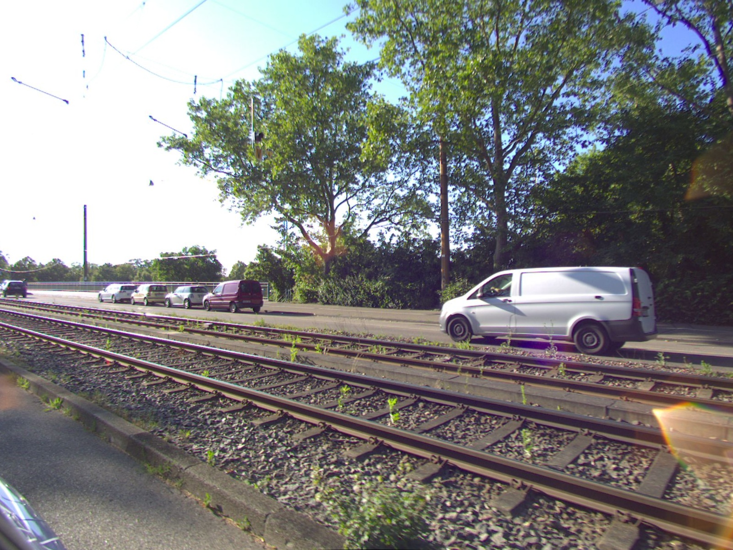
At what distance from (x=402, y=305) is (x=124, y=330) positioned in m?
14.7

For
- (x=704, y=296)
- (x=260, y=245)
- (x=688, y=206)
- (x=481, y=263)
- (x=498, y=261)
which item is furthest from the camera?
(x=260, y=245)

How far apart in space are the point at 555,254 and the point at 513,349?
422 inches

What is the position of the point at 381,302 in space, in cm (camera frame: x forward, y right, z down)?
(2584, 87, 151)

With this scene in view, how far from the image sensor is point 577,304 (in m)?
9.85

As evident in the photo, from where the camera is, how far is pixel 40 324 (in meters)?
16.1

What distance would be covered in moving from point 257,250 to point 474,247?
1912 cm

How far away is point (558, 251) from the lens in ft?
64.8

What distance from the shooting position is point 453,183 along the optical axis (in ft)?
83.0

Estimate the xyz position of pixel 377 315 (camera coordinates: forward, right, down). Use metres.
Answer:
(22.33, 0.55, 1.91)

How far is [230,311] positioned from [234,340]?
14.6 meters

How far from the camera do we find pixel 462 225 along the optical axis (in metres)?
28.2

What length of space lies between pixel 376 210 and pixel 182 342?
22.2 metres

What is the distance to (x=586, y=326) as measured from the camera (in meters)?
9.72

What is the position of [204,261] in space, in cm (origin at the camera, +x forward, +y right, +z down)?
(5414, -1913, -155)

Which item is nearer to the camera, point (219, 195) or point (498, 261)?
point (498, 261)

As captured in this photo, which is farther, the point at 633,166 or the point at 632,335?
the point at 633,166

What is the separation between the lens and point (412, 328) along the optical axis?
55.2ft

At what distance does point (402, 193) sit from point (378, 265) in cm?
814

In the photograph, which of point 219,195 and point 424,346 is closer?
point 424,346

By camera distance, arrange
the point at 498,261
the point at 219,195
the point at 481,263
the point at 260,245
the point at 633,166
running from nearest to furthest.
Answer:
the point at 633,166 < the point at 498,261 < the point at 481,263 < the point at 219,195 < the point at 260,245

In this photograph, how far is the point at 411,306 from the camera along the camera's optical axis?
24.7 meters

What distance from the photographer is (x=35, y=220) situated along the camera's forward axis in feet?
154
